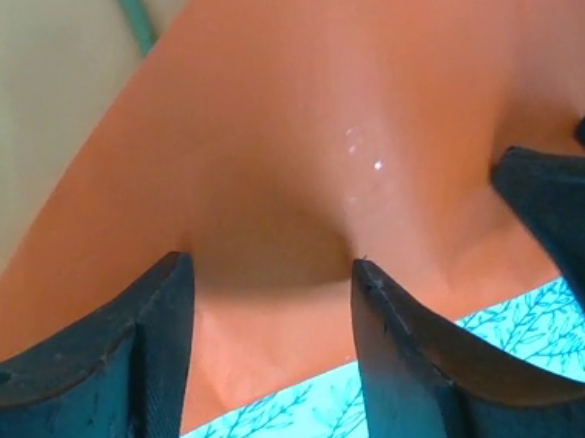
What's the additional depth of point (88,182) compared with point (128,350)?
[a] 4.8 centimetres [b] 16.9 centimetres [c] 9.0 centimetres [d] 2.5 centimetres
a
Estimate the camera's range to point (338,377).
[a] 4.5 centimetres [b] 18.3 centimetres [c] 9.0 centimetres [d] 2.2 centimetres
b
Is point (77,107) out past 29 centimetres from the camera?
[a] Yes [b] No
b
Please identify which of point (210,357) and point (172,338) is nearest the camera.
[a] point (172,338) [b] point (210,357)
a
